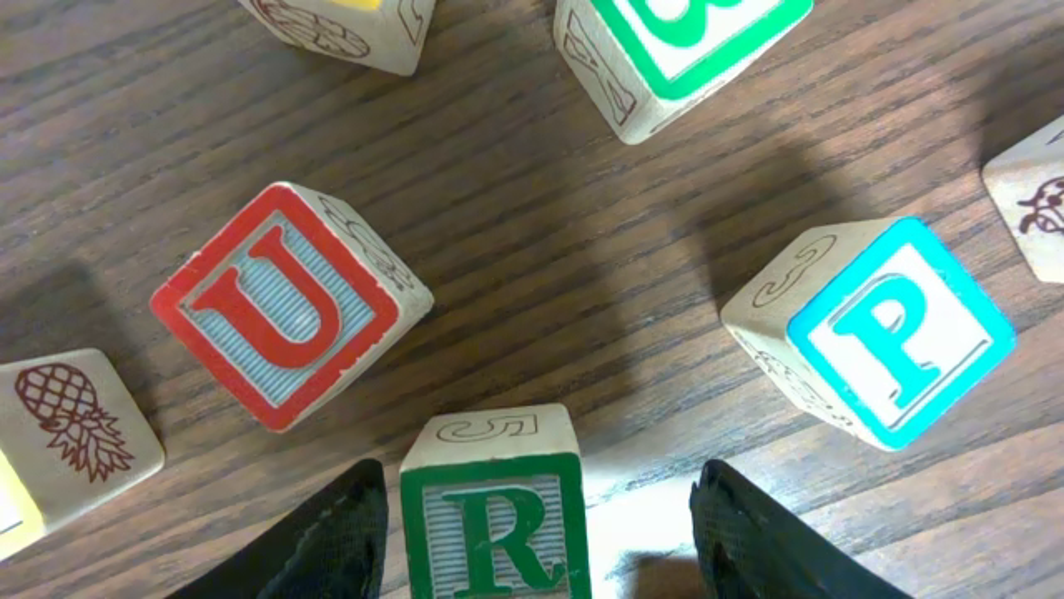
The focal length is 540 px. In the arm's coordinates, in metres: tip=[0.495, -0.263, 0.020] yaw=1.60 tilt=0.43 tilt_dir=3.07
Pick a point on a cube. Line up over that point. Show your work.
Cube: at (489, 475)
Spot straight below the gripper: (530, 490)
Error right in the picture ~ -0.007 m
Error up in the picture ~ 0.006 m
Picture right, in the arm's axes = (cos(yaw), sin(yaw)) = (cos(1.60), sin(1.60)) = (-0.029, 1.000)
Picture up, in the arm's axes = (-sin(yaw), cos(yaw)) = (-1.000, -0.029)
Move = error right * picture right + error up * picture up = -0.007 * (-0.029, 1.000) + 0.006 * (-1.000, -0.029) = (-0.006, -0.007) m
Goal = tip + move = (0.495, -0.263) + (-0.006, -0.007) = (0.489, -0.270) m
Distance to move = sqrt((-0.006)**2 + (-0.007)**2) = 0.009 m
Lined up before moving (within 0.02 m)? 0.009 < 0.02, so yes
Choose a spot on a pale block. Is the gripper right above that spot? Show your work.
Pale block: at (78, 443)
Spot straight below the gripper: (530, 490)
Error right in the picture ~ -0.082 m
Error up in the picture ~ 0.006 m
Picture right, in the arm's axes = (cos(yaw), sin(yaw)) = (cos(1.60), sin(1.60)) = (-0.029, 1.000)
Picture up, in the arm's axes = (-sin(yaw), cos(yaw)) = (-1.000, -0.029)
Move = error right * picture right + error up * picture up = -0.082 * (-0.029, 1.000) + 0.006 * (-1.000, -0.029) = (-0.004, -0.082) m
Goal = tip + move = (0.495, -0.263) + (-0.004, -0.082) = (0.491, -0.345) m
Distance to move = sqrt((-0.004)**2 + (-0.082)**2) = 0.082 m
Lined up (within 0.02 m)? 0.082 >= 0.02, so no
